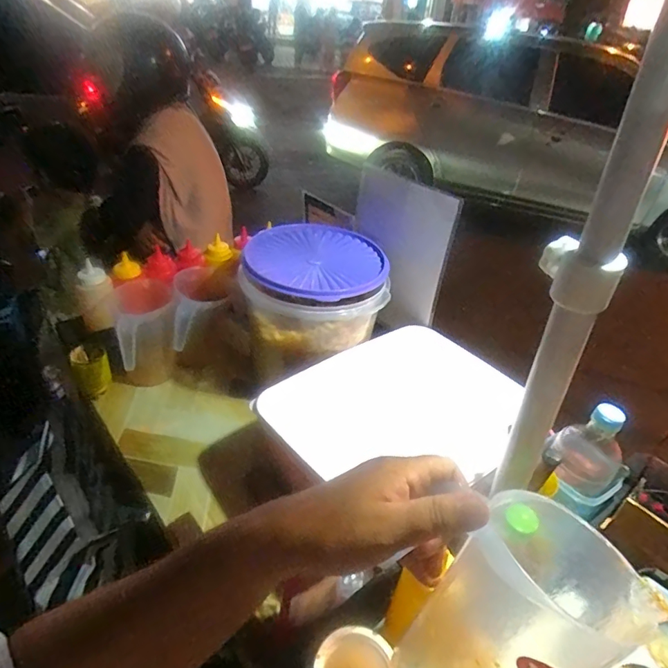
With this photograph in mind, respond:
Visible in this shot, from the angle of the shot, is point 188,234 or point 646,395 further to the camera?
point 646,395

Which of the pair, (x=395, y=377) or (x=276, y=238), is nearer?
(x=395, y=377)

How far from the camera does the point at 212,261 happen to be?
93.3 centimetres

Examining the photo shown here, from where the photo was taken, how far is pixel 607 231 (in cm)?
32.4

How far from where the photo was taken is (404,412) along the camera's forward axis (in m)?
0.770

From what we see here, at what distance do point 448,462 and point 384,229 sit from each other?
23.88 inches

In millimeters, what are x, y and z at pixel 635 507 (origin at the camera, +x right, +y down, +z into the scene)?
(350, 202, 549)

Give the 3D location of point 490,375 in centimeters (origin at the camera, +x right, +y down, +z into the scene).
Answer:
(26.3, 6.9, 79.4)

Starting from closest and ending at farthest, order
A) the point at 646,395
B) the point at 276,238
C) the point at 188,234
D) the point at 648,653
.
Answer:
the point at 648,653 < the point at 276,238 < the point at 188,234 < the point at 646,395

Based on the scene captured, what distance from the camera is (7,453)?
1226 mm

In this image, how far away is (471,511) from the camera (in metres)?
0.278

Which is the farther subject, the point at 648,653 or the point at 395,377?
the point at 395,377

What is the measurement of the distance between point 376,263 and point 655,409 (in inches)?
76.00

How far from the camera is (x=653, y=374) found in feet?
7.348

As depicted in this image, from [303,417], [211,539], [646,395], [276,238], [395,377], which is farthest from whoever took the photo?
[646,395]

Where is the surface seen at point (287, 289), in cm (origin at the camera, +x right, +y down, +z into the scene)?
(-7.2, -6.9, 73.4)

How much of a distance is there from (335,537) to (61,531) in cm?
67.8

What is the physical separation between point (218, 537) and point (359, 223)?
66.6 centimetres

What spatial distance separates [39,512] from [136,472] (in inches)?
9.46

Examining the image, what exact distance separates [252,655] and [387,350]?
18.17 inches

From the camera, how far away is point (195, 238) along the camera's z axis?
1260mm

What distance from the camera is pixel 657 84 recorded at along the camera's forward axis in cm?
27.6

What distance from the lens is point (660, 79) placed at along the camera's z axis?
0.901 feet
